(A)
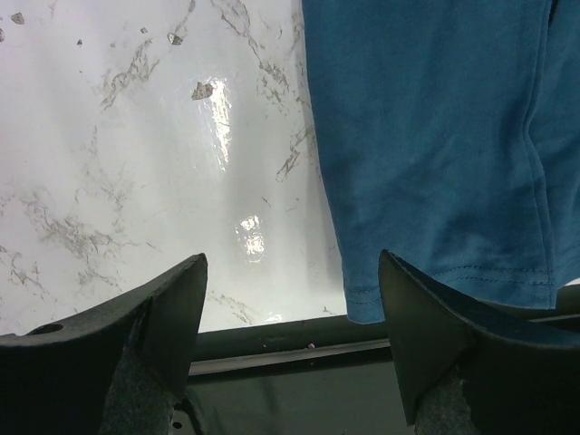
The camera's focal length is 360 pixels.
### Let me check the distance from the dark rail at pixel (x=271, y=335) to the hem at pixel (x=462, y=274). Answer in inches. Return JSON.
{"result_in": 4.7}

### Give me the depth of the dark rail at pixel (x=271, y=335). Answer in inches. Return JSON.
{"result_in": 8.9}

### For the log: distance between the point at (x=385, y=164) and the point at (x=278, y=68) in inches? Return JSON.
{"result_in": 2.7}

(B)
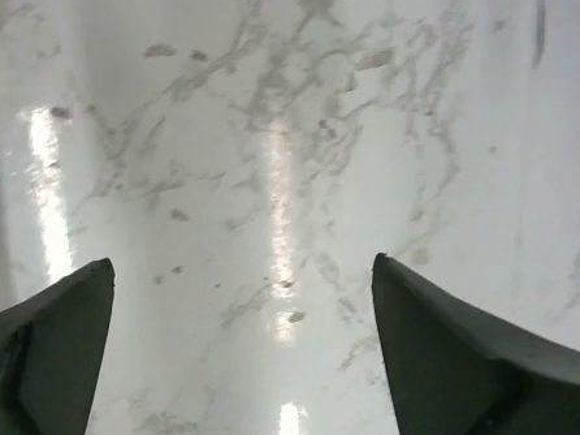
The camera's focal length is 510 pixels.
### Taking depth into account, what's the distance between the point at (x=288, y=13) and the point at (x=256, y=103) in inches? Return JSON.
{"result_in": 2.1}

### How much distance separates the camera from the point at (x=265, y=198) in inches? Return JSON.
{"result_in": 12.1}

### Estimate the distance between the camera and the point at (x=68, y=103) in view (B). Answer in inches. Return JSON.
{"result_in": 10.2}

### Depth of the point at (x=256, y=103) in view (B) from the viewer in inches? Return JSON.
{"result_in": 11.5}

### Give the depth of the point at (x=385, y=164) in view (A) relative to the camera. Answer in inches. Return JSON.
{"result_in": 7.0}

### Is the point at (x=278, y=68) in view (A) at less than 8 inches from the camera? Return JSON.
{"result": true}

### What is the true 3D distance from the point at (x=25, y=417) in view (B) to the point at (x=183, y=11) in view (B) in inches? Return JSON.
{"result_in": 9.1}

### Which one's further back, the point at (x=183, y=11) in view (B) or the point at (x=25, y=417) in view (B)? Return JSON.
{"result": "point at (x=183, y=11) in view (B)"}

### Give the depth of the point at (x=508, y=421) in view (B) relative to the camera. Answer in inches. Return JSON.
{"result_in": 2.9}

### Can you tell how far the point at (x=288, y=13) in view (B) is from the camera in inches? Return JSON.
{"result_in": 11.1}

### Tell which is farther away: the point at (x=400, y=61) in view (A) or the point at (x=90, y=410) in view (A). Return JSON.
{"result": "point at (x=400, y=61) in view (A)"}

